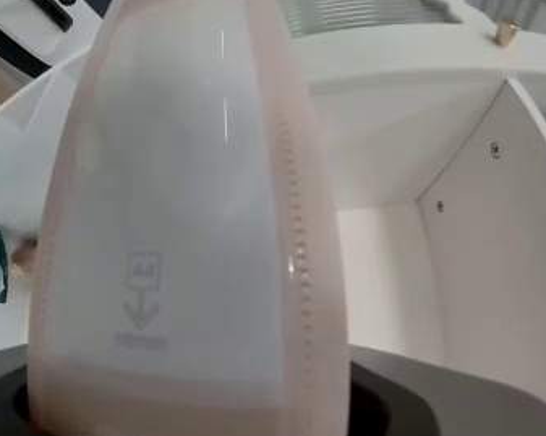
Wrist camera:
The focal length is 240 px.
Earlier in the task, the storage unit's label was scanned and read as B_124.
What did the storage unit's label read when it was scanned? B_124
Camera-wise, the spot located at (188, 216) or pixel (339, 49), which is closer? spot located at (188, 216)
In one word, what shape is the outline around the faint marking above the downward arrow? Square
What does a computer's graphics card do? It processes and produces the images shown on the screen.
Estimate the distance that separates the spot located at (188, 216) and pixel (400, 80). [inches] Leave out the unit. 7.0
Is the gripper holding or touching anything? It isn't clear, but a pale pink and translucent object is right in front of the camera.
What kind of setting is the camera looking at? It is looking at a piece of white furniture with panels and an open compartment.
